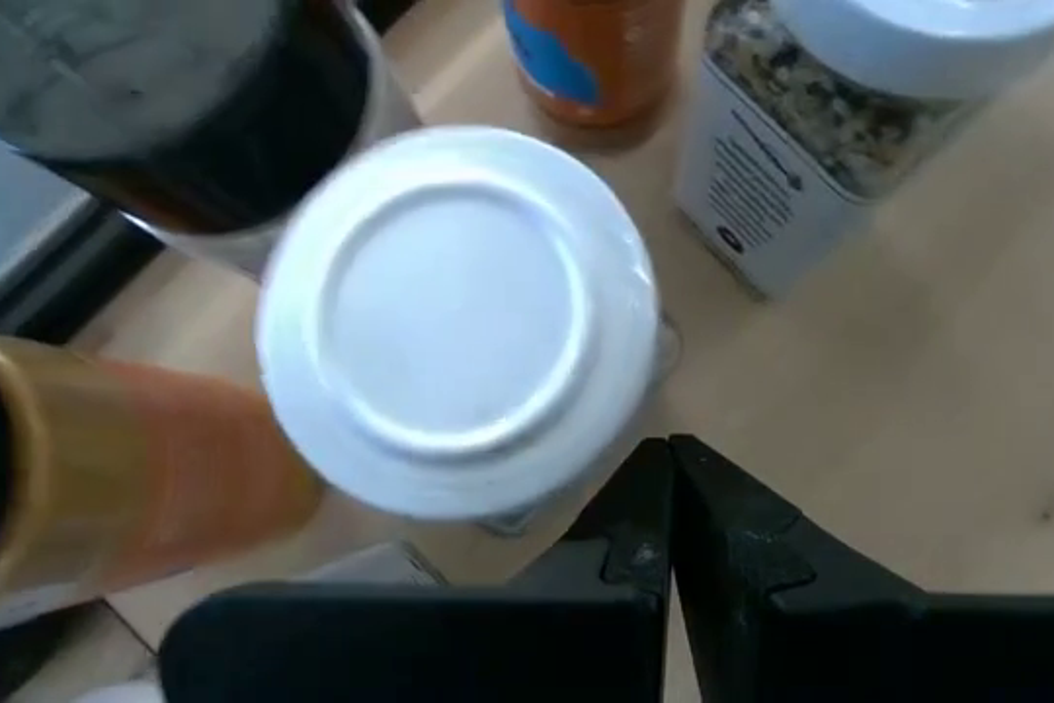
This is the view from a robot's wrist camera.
**Suppose a detector swapped the horizontal pixel positions of the white cap at <457, 315> and the white-capped jar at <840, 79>, with x growing rightward. Would the x-value it gives the white-capped jar be too large or too small?**
too small

**Does the left half of the photo contain more or less of the white-capped jar than the right half?**
less

**Ranking the objects by how close they appear to the image's bottom edge, closest first, does the white cap at <457, 315> rank above the white-capped jar?**
yes

**If the photo were flipped upside down, which of the white cap at <457, 315> or the white-capped jar would end up nearer the bottom edge?**
the white-capped jar

